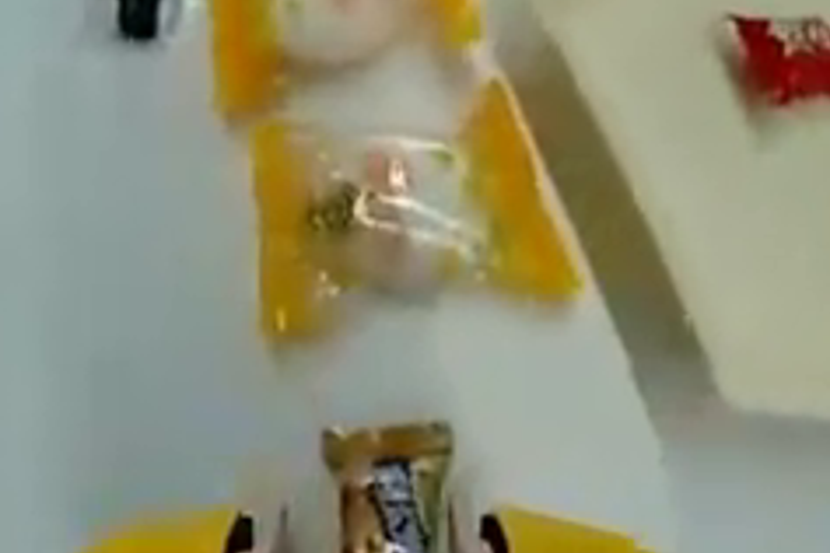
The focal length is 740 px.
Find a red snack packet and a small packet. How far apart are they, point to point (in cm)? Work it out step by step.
Red snack packet: at (793, 61), depth ≈ 17.0 cm
Small packet: at (390, 215), depth ≈ 15.6 cm
Gap in the image plane ≈ 11.3 cm
Depth gap = 17.0 − 15.6 = 1.4 cm
Distance = √(gap in the image plane² + depth gap²) = √(11.3² + 1.4²) = 11.4 cm
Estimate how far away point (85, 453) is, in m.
0.150
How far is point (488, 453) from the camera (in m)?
0.149
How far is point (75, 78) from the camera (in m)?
0.197
